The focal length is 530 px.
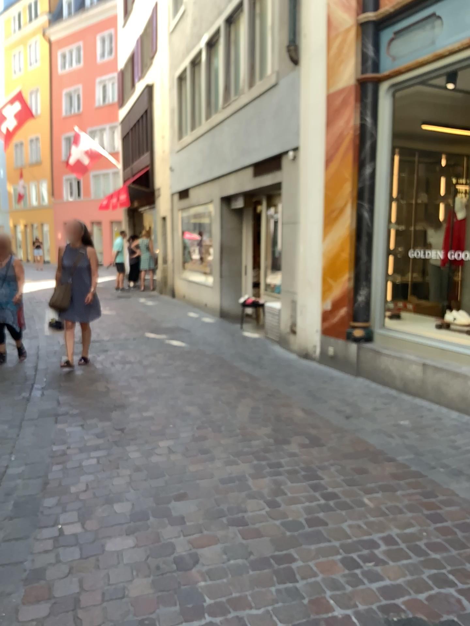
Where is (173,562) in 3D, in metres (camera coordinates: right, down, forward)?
(-0.27, 1.09, 2.27)

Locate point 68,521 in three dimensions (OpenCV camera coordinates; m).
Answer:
(-0.84, 1.05, 2.63)

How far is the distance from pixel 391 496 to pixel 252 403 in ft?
6.01

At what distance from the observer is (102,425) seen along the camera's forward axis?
397cm

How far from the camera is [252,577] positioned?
2.17m

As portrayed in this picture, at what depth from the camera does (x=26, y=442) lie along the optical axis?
3.69m

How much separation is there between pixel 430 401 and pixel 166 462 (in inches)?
101

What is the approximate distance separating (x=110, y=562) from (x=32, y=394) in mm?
2928

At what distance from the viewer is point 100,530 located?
8.31ft

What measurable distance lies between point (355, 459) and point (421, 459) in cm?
43

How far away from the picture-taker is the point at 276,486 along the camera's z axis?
117 inches

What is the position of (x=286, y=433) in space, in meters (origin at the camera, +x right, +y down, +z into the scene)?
(0.37, 0.89, 3.86)

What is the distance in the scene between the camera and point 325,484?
9.90 ft

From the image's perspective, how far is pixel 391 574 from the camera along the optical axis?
220 centimetres

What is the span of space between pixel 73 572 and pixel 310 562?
101cm

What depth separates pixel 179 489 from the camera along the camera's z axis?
294 cm

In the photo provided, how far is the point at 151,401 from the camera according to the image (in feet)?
15.1
